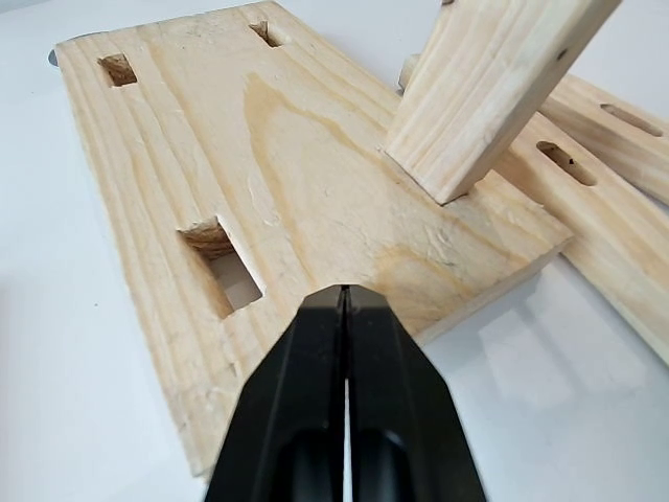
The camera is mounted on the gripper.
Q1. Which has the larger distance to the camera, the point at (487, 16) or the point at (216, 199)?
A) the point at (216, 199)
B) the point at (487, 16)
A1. A) the point at (216, 199)

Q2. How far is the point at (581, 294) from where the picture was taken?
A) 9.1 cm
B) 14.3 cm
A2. B) 14.3 cm

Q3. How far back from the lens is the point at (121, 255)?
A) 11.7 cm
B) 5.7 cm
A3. A) 11.7 cm

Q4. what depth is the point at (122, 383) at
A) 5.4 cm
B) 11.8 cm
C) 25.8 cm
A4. B) 11.8 cm

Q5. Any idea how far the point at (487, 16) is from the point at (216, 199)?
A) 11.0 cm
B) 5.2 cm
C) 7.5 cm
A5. A) 11.0 cm

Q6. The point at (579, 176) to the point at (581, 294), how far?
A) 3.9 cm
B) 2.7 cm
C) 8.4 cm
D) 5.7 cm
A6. D) 5.7 cm

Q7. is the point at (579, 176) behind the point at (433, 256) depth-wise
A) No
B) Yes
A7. B) Yes

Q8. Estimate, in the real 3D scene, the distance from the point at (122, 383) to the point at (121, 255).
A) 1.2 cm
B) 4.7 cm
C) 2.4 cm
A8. B) 4.7 cm

